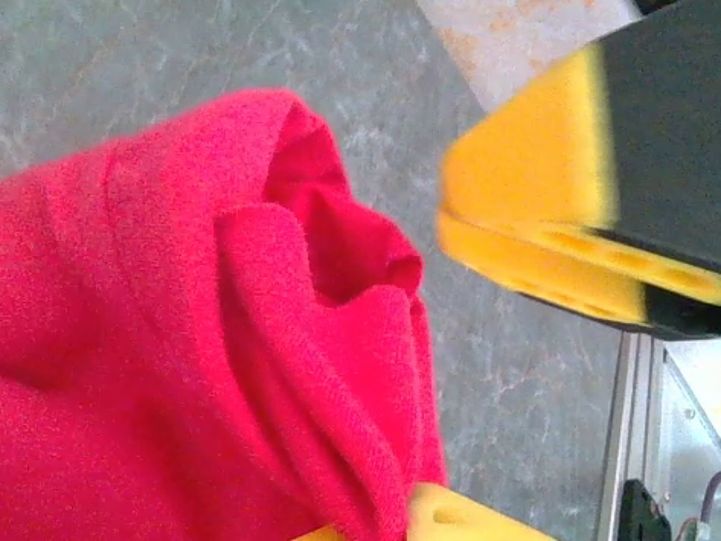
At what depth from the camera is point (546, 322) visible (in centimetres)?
45.5

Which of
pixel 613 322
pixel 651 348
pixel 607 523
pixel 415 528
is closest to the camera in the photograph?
pixel 415 528

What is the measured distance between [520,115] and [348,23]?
0.997ft

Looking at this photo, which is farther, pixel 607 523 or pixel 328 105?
pixel 607 523

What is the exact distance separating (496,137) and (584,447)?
0.38 metres

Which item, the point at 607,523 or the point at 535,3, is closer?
the point at 607,523

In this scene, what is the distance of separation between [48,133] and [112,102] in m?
0.03

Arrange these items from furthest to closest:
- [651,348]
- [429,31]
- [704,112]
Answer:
1. [651,348]
2. [429,31]
3. [704,112]

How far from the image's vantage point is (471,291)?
391 mm

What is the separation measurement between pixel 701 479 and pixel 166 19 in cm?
63.7

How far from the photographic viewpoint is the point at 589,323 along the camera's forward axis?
0.51 metres

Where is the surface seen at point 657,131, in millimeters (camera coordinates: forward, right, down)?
(104, 53, -25)

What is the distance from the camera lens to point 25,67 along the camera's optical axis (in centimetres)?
22.3

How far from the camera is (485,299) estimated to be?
401 mm

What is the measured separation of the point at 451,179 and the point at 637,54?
0.140 feet

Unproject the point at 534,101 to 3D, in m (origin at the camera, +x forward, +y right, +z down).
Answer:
(0.114, 0.033, -0.032)

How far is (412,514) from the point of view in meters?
0.08

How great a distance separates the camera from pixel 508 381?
0.39 metres

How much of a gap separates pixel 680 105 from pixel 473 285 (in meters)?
0.29

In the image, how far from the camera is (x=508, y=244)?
6.58 inches

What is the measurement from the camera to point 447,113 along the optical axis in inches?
17.70

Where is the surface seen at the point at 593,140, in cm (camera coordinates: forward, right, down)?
(10.6, 4.2, -2.3)

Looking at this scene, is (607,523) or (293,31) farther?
(607,523)
